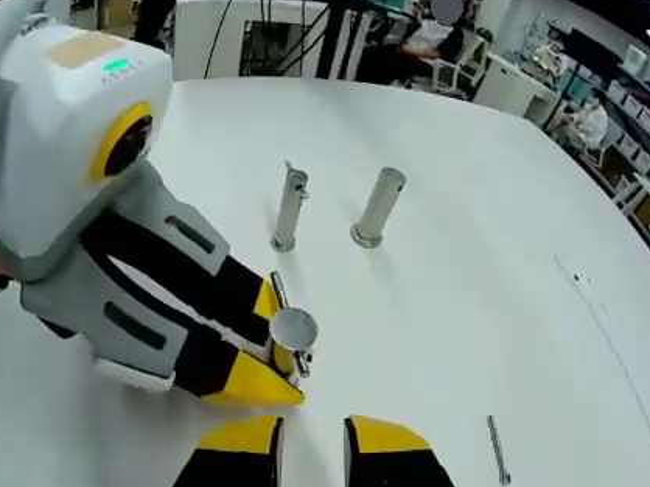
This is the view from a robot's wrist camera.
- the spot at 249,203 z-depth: 27 cm
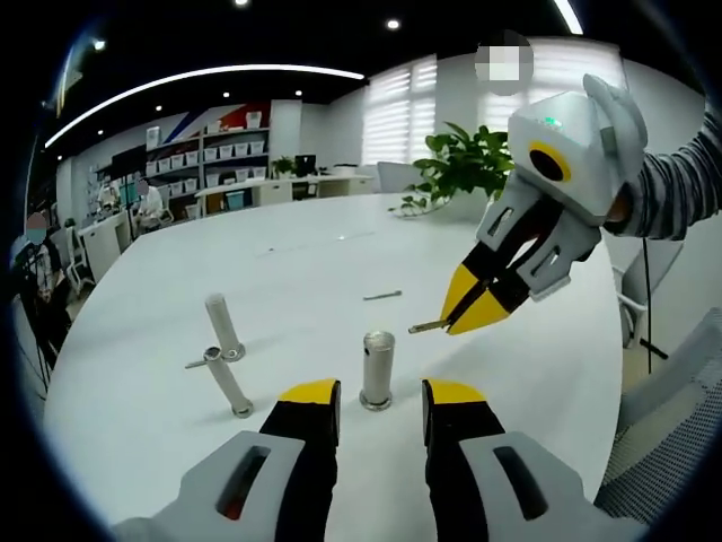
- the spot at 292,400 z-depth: 8 cm
